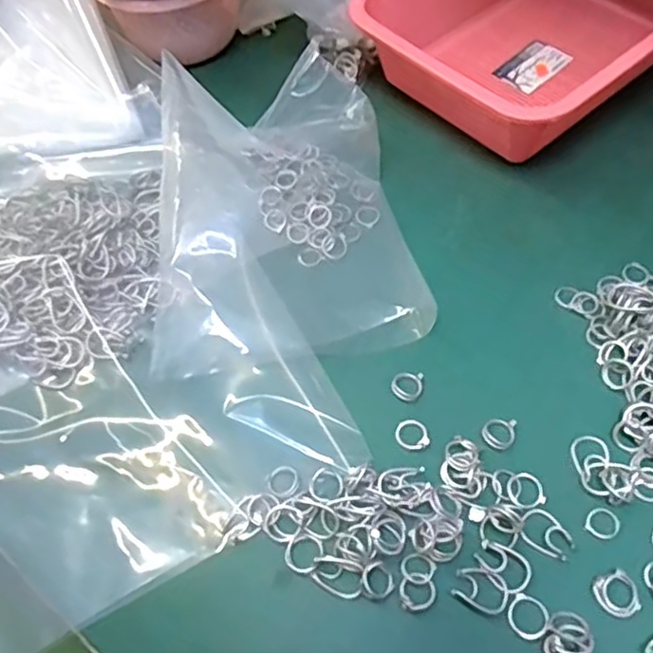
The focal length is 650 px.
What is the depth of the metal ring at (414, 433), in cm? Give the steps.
Endpoints: (394, 437), (429, 437)
Actual span: about 2.3 cm
Apparent span = 429 - 394 = 35 px
Distance = focal length * actual span / apparent span = 650 * 2.3 / 35 = 42.7 cm
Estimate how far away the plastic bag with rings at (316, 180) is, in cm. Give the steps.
Endpoints: (312, 42), (312, 349)
Actual span: about 23.5 cm
Apparent span = 349 - 42 = 307 px
Distance = focal length * actual span / apparent span = 650 * 23.5 / 307 = 49.8 cm
